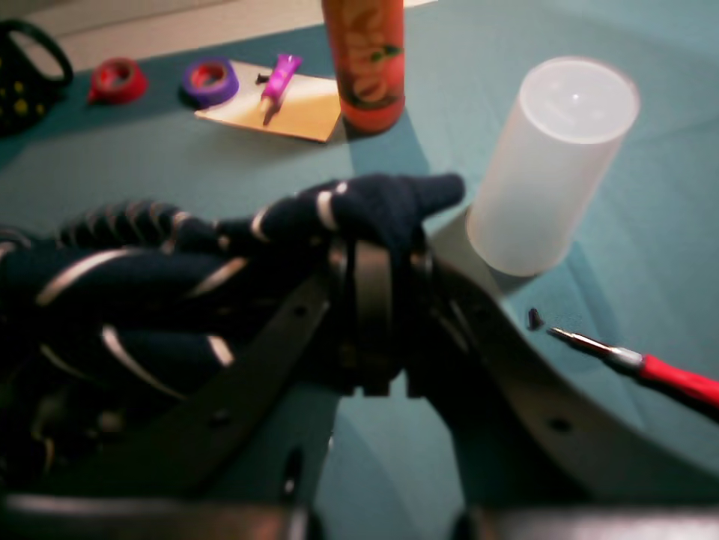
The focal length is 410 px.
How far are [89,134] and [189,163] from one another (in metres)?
0.112

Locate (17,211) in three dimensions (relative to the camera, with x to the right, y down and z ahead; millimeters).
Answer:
(-298, -51, 382)

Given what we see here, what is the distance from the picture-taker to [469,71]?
41.8 cm

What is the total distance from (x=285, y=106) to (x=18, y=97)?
24.4 cm

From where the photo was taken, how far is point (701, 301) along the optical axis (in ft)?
0.958

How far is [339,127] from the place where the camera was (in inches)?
15.63

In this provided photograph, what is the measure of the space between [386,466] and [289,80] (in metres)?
0.369

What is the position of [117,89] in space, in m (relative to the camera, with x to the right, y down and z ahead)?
(-0.237, -0.177, 0.423)

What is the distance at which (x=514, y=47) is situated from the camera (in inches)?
16.89

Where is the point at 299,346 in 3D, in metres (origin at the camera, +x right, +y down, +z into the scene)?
(-0.011, 0.014, 0.074)

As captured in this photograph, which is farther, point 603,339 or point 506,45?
point 506,45

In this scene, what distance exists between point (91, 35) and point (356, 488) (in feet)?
1.793

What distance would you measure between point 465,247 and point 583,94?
5.74 inches

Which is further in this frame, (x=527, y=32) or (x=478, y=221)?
(x=527, y=32)

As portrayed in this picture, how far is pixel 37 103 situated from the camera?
16.47 inches

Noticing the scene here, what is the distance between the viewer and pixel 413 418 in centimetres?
27.6

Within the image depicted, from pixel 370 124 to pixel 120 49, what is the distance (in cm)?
30.3

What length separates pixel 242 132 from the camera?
0.404 m

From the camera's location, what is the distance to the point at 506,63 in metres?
0.420

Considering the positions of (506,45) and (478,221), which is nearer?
(478,221)

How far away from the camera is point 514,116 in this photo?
227 millimetres
